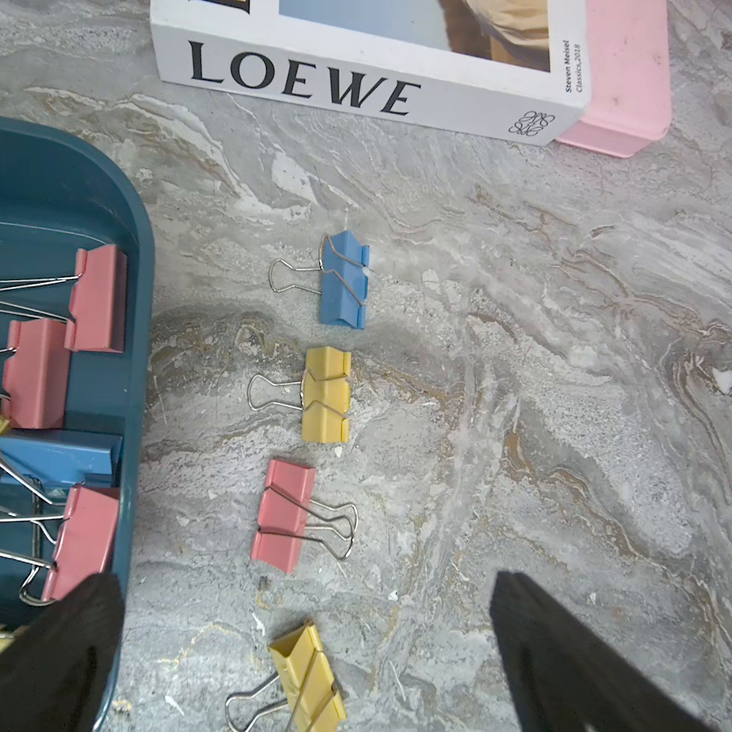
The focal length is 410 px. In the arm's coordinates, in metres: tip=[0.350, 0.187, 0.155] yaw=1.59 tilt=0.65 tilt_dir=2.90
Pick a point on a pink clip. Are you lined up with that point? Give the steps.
Pink clip: at (99, 288)
Where the gripper would land, going straight down: (264, 499)
Offset right in the image ≈ -0.089 m
Offset up in the image ≈ 0.103 m
Image right, in the arm's axes = (cos(yaw), sin(yaw)) = (cos(1.59), sin(1.59)) = (-0.019, 1.000)
Image up, in the arm's axes = (-sin(yaw), cos(yaw)) = (-1.000, -0.019)
Move = offset right × image right + offset up × image up = -0.089 × (-0.019, 1.000) + 0.103 × (-1.000, -0.019) = (-0.101, -0.091) m
Goal = tip + move = (0.350, 0.187) + (-0.101, -0.091) = (0.249, 0.096) m
Length of the move = √((-0.101)² + (-0.091)²) = 0.136 m
Lined up (within 0.02 m)? 0.136 ≥ 0.02, so no
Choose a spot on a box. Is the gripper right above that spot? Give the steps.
Box: at (482, 67)
Where the gripper would land, going straight down: (264, 499)
Offset right in the image ≈ 0.125 m
Offset up in the image ≈ 0.243 m
Image right, in the arm's axes = (cos(yaw), sin(yaw)) = (cos(1.59), sin(1.59)) = (-0.019, 1.000)
Image up, in the arm's axes = (-sin(yaw), cos(yaw)) = (-1.000, -0.019)
Move = offset right × image right + offset up × image up = 0.125 × (-0.019, 1.000) + 0.243 × (-1.000, -0.019) = (-0.245, 0.120) m
Goal = tip + move = (0.350, 0.187) + (-0.245, 0.120) = (0.105, 0.307) m
Length of the move = √((-0.245)² + 0.120²) = 0.273 m
Lined up (within 0.02 m)? 0.273 ≥ 0.02, so no
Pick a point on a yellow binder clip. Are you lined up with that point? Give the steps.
Yellow binder clip: at (307, 679)
Where the gripper would land, going straight down: (264, 499)
Offset right in the image ≈ 0.023 m
Offset up in the image ≈ -0.084 m
Image right, in the arm's axes = (cos(yaw), sin(yaw)) = (cos(1.59), sin(1.59)) = (-0.019, 1.000)
Image up, in the arm's axes = (-sin(yaw), cos(yaw)) = (-1.000, -0.019)
Move = offset right × image right + offset up × image up = 0.023 × (-0.019, 1.000) + (-0.084) × (-1.000, -0.019) = (0.084, 0.025) m
Goal = tip + move = (0.350, 0.187) + (0.084, 0.025) = (0.434, 0.212) m
Length of the move = √(0.084² + 0.025²) = 0.088 m
Lined up (within 0.02 m)? 0.088 ≥ 0.02, so no
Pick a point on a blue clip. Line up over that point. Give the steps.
Blue clip: at (67, 459)
Where the gripper would land, going straight down: (264, 499)
Offset right in the image ≈ -0.098 m
Offset up in the image ≈ 0.022 m
Image right, in the arm's axes = (cos(yaw), sin(yaw)) = (cos(1.59), sin(1.59)) = (-0.019, 1.000)
Image up, in the arm's axes = (-sin(yaw), cos(yaw)) = (-1.000, -0.019)
Move = offset right × image right + offset up × image up = -0.098 × (-0.019, 1.000) + 0.022 × (-1.000, -0.019) = (-0.020, -0.098) m
Goal = tip + move = (0.350, 0.187) + (-0.020, -0.098) = (0.330, 0.089) m
Length of the move = √((-0.020)² + (-0.098)²) = 0.100 m
Lined up before moving (within 0.02 m)? 0.100 ≥ 0.02, so no
